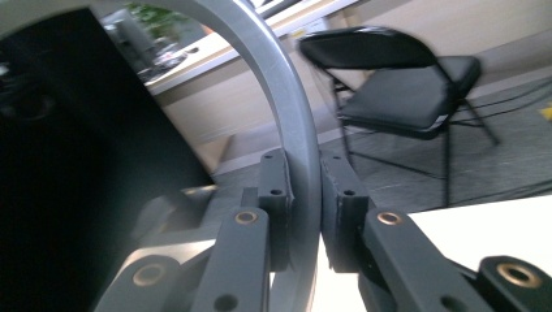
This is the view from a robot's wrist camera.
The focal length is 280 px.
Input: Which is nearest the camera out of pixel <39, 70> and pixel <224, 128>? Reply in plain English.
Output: Pixel <39, 70> is the nearer one.
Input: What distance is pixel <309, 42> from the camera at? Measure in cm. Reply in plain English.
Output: Estimated at 89 cm.
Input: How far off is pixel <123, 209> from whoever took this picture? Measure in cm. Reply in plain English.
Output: The depth is 167 cm.
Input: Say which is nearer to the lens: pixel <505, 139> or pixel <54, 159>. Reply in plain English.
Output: Pixel <505, 139> is nearer.
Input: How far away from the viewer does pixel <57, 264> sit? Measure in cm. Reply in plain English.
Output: Roughly 130 cm.
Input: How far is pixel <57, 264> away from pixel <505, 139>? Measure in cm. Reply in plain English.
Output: Around 206 cm, point to point.
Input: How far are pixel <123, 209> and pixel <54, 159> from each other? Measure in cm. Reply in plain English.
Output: About 47 cm apart.
